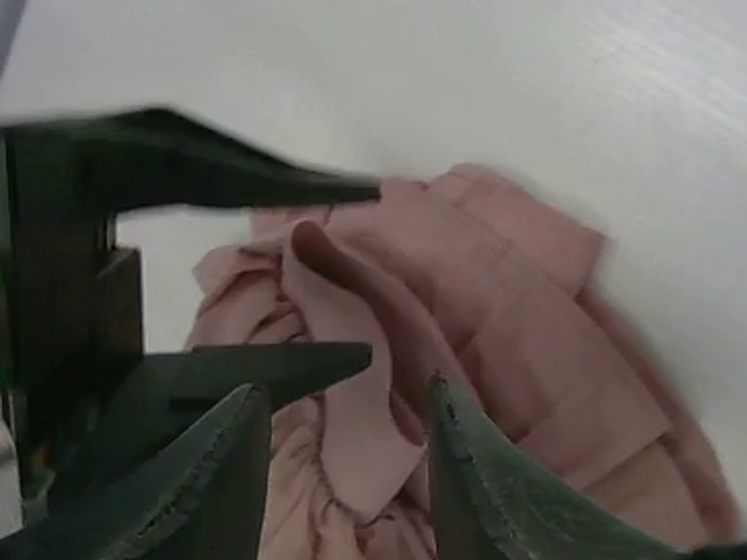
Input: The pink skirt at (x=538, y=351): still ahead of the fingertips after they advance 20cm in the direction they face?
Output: No
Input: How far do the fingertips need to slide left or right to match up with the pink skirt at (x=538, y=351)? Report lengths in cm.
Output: right by 7.1
